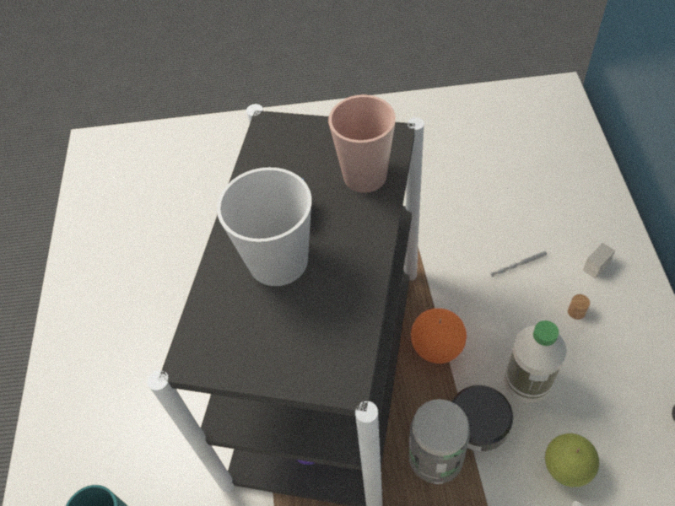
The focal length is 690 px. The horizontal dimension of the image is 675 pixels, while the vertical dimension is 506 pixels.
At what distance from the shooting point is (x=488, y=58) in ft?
7.89

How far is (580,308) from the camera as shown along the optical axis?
1021mm

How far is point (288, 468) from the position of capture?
0.93m

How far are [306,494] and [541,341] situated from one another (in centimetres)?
36.3

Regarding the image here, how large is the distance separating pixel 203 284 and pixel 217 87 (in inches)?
71.66

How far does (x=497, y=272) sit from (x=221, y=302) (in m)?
0.54

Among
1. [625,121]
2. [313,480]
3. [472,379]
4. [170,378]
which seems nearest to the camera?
[170,378]

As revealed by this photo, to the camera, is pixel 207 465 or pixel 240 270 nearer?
pixel 240 270

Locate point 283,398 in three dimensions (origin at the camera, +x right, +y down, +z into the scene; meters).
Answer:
(-0.051, 0.135, 0.643)

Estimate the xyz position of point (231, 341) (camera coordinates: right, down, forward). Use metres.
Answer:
(-0.104, 0.087, 0.681)

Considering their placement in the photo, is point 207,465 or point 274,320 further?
point 207,465

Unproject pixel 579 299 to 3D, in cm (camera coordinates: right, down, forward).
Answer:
(36.0, 7.0, 103.0)

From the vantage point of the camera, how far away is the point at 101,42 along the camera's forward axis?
8.530 ft

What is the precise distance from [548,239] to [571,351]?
20.4 cm

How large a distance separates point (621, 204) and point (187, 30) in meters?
1.93

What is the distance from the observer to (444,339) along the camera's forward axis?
0.96 meters

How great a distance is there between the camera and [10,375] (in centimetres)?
181.8

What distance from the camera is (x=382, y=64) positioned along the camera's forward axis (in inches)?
95.40

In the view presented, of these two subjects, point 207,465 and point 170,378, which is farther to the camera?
point 207,465

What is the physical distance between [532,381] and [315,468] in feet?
1.03

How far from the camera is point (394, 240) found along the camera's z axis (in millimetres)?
737

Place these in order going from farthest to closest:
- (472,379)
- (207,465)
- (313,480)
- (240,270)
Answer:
(472,379) → (313,480) → (207,465) → (240,270)

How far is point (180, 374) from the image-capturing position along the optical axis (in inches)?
26.12
